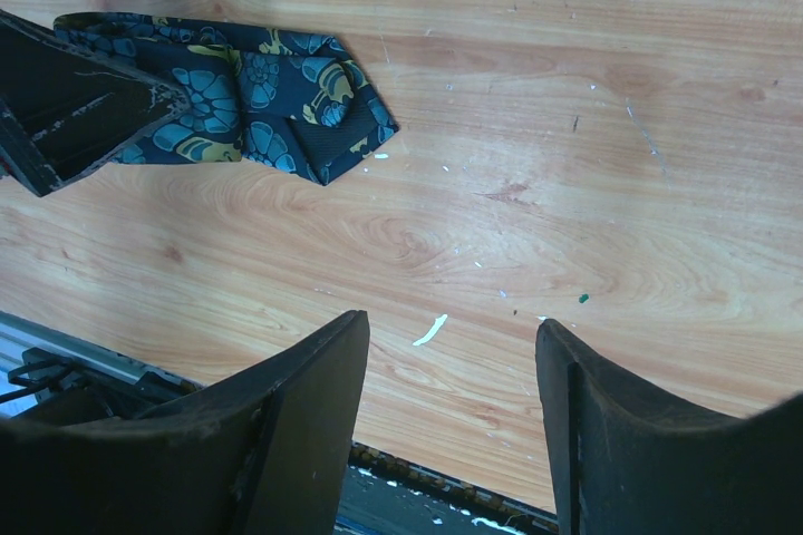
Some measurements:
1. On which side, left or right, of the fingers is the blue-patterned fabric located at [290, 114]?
Left.
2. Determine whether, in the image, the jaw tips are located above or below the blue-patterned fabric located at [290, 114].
Below.
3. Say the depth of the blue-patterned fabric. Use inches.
Approximately 10.3 inches.
